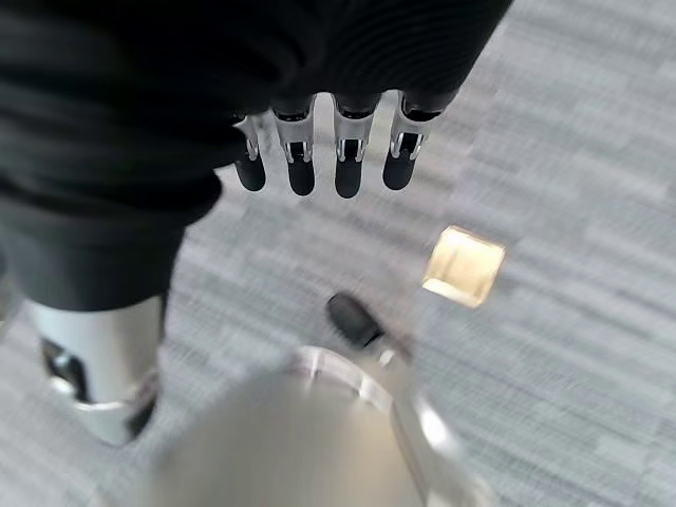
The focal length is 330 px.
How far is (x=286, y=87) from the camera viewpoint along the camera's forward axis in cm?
6.0

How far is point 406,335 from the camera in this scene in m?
0.571

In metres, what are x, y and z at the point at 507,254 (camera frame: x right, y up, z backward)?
(0.317, 0.027, -0.572)

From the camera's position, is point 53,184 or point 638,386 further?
point 638,386

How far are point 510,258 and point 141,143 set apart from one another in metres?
0.626

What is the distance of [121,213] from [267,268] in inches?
21.65

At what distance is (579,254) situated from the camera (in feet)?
1.815

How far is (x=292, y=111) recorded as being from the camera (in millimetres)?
117

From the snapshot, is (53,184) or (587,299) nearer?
(53,184)

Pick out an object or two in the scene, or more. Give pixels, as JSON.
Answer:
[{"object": "small tan square", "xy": [463, 264]}]

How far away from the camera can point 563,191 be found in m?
0.567

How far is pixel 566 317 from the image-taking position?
1.792 ft

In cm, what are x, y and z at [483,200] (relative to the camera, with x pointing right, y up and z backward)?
(28.3, 12.2, -58.7)

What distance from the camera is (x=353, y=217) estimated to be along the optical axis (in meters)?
0.603

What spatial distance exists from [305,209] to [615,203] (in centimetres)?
51.9

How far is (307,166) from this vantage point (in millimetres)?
195

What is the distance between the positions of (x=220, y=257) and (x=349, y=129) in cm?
52.5
